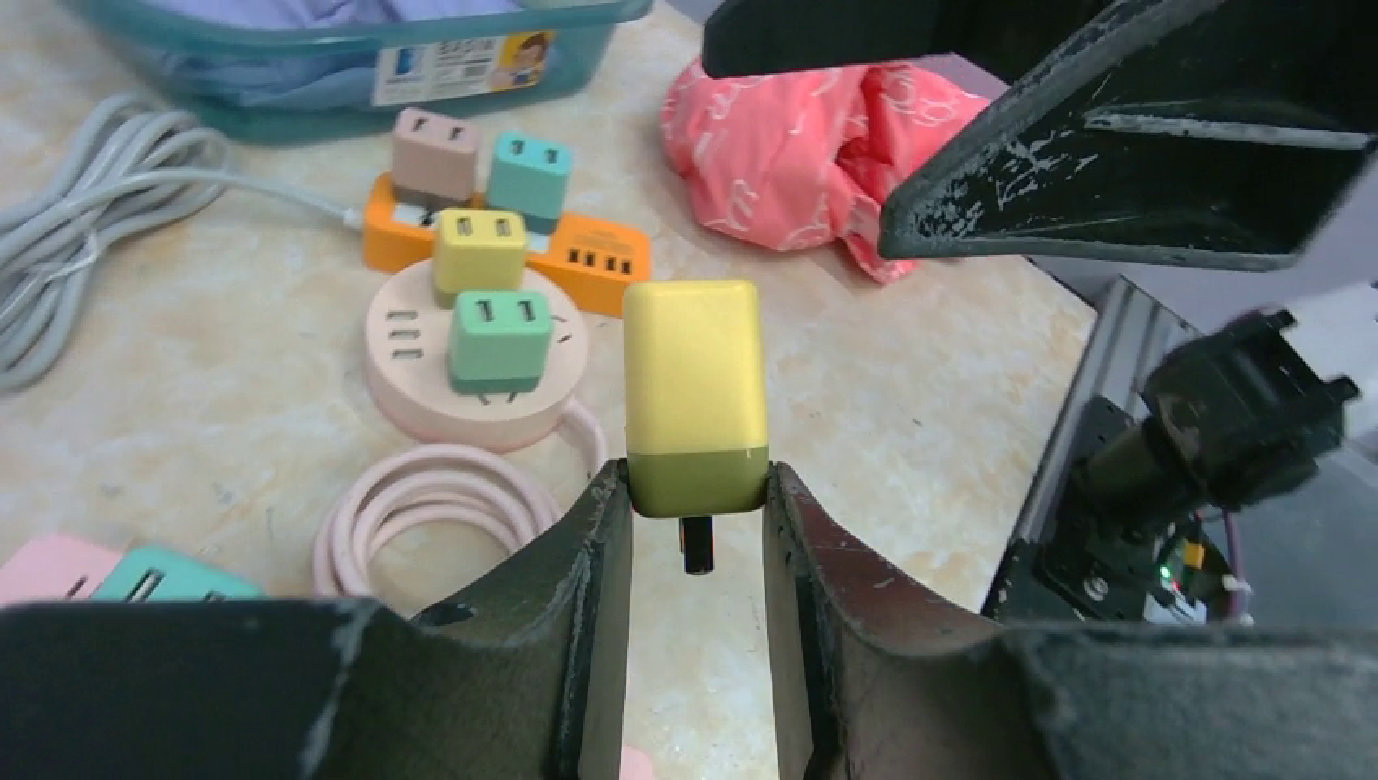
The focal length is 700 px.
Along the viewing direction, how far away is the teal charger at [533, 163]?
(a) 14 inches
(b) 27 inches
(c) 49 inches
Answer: (a) 14 inches
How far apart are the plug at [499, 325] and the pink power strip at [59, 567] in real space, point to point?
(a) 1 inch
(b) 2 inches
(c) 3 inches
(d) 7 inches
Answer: (d) 7 inches
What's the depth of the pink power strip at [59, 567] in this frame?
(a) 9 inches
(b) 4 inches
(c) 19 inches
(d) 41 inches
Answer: (a) 9 inches
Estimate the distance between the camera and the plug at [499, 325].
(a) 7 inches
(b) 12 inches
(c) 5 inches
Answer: (b) 12 inches
